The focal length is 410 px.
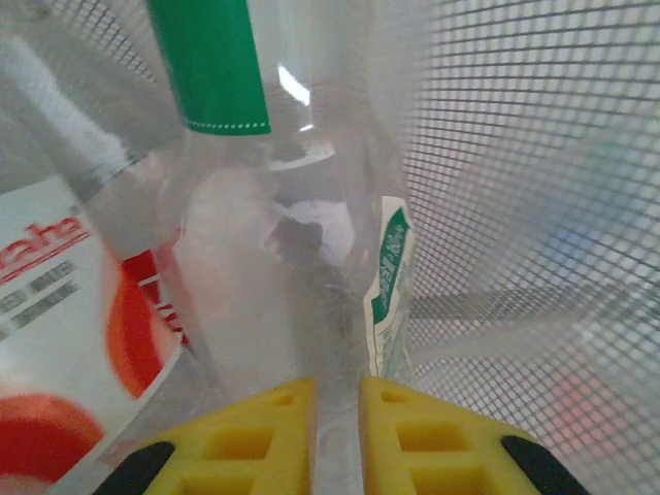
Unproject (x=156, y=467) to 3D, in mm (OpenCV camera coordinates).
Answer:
(-25, 31, 57)

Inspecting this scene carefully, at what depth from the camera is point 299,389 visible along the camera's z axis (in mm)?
83

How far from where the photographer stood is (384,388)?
83 mm

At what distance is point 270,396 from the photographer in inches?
3.15

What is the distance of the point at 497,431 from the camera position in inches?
2.57

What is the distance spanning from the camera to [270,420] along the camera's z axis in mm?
71

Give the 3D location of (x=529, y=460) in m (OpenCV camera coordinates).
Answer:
(0.028, 0.031, 0.057)

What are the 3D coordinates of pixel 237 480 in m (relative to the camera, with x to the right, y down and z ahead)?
(-0.014, 0.034, 0.059)

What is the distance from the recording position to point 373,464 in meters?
0.06

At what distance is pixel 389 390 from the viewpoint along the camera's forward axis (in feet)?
0.27

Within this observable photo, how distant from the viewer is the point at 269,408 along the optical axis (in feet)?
0.25

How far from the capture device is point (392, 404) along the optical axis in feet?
0.25
